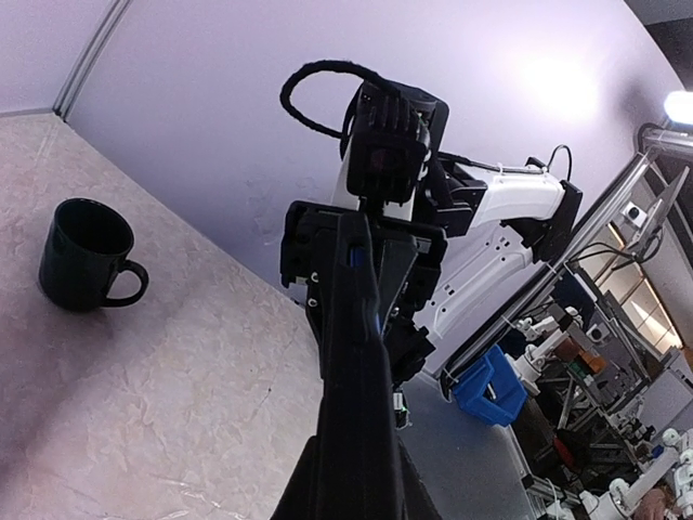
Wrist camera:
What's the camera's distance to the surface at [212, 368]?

about 41.2 centimeters

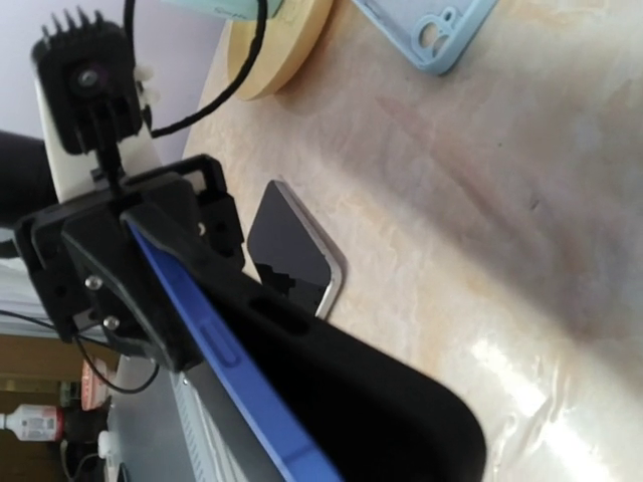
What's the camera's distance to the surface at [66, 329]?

about 23.0 centimeters

